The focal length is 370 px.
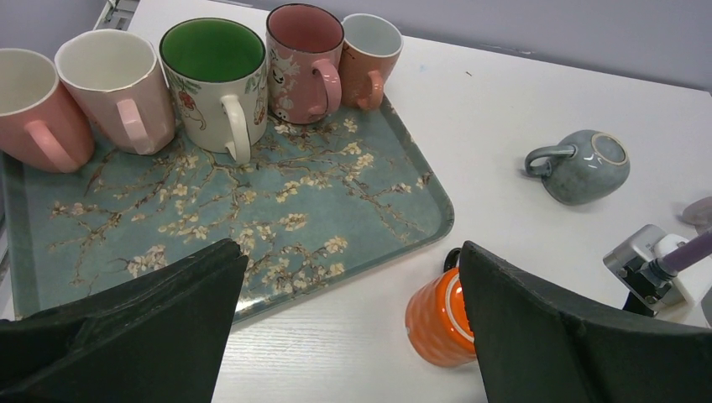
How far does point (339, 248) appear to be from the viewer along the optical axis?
41.2cm

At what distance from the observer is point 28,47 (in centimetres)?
40.8

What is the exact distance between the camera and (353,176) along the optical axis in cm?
46.1

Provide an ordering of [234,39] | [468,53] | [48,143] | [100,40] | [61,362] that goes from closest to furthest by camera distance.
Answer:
[61,362] → [48,143] → [100,40] → [234,39] → [468,53]

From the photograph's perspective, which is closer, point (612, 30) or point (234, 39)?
point (234, 39)

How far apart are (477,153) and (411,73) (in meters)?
0.17

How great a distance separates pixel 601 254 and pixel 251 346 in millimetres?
464

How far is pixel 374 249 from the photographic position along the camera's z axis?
1.382 feet

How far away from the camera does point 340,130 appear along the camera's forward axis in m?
0.49

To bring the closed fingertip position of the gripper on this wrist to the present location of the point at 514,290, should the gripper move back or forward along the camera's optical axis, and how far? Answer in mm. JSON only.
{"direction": "back", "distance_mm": 57}

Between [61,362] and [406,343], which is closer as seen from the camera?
[61,362]

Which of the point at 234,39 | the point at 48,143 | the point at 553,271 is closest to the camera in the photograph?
the point at 48,143

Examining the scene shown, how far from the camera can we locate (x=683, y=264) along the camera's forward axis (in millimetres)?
199

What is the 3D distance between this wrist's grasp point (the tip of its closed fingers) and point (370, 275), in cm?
26.9

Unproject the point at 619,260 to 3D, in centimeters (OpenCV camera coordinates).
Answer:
(15.5, 3.3, 21.7)

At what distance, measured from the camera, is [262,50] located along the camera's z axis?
377 mm

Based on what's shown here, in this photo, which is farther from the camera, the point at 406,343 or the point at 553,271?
the point at 553,271

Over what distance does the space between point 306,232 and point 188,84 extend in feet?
0.62

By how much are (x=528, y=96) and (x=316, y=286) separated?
49.4cm

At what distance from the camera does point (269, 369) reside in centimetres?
34.4

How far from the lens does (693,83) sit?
76.2 centimetres

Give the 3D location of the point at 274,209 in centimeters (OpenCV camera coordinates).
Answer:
(-9.8, 0.4, 41.6)

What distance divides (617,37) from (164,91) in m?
0.76

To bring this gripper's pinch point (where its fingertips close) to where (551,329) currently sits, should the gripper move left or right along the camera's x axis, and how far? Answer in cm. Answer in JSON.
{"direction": "right", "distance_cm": 4.4}

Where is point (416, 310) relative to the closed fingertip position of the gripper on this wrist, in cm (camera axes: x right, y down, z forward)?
(6.0, 8.9, 21.9)

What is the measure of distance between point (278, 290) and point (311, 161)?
0.544 feet

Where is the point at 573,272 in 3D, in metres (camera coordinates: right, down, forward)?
(0.277, 0.087, 0.471)
